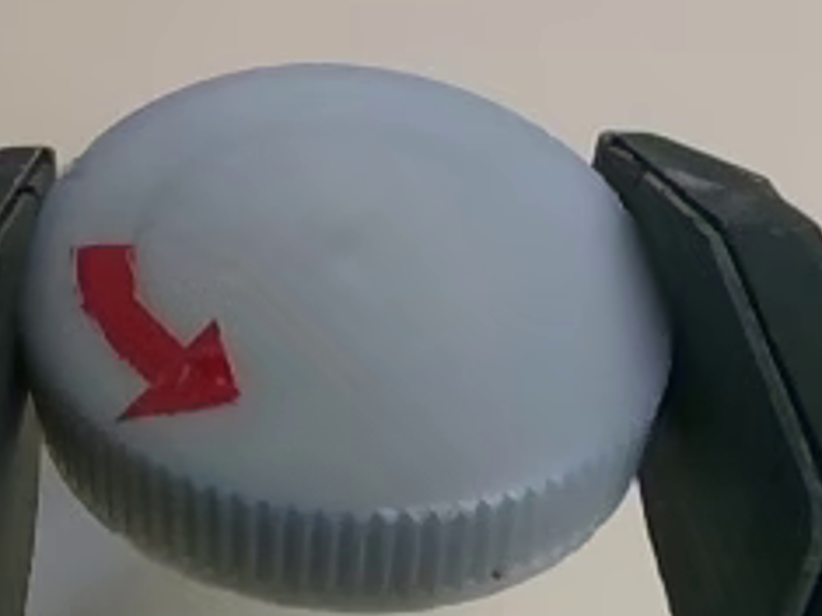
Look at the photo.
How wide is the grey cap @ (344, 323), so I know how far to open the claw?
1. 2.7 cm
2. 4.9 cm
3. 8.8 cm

2

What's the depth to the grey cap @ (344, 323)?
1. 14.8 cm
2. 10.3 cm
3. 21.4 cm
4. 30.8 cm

2

